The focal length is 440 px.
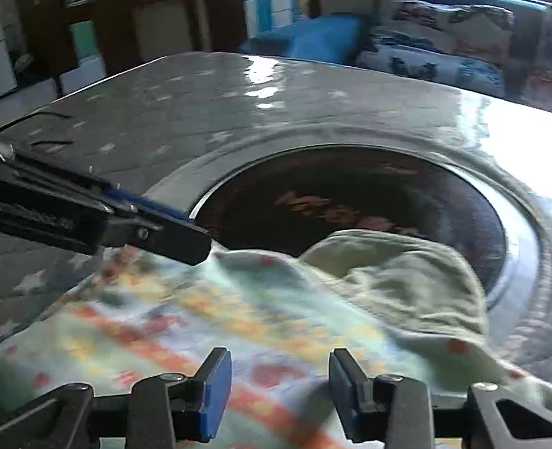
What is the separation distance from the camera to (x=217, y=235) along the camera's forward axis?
307 mm

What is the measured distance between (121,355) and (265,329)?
69 mm

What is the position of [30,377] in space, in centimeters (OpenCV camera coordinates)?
(-11.6, 7.0, 17.2)

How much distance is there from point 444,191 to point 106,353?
27.1 centimetres

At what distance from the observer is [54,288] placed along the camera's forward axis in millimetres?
267

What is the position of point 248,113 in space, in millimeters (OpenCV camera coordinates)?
(-31, -128, 490)

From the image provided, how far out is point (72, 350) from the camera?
0.189 m

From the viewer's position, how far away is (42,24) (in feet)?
12.474

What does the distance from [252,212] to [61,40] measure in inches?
178.13

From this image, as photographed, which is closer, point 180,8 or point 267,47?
point 267,47

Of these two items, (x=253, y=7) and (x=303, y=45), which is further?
(x=253, y=7)

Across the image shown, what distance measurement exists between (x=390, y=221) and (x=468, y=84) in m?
1.438

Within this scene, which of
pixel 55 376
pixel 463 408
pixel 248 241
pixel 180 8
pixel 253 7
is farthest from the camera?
pixel 253 7

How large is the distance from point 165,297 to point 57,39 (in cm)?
460.8

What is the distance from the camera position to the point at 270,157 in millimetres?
395

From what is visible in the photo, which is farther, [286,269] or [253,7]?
[253,7]

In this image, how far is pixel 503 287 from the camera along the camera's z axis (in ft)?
0.776

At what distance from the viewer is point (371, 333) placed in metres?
0.192

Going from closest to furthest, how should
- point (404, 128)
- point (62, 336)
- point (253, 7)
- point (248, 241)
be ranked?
point (62, 336)
point (248, 241)
point (404, 128)
point (253, 7)

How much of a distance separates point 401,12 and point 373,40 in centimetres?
19.9

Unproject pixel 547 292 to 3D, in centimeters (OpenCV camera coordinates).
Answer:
(16.5, 3.9, 22.5)

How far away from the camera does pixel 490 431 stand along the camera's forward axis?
63 mm

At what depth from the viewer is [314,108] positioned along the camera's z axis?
1.596 feet
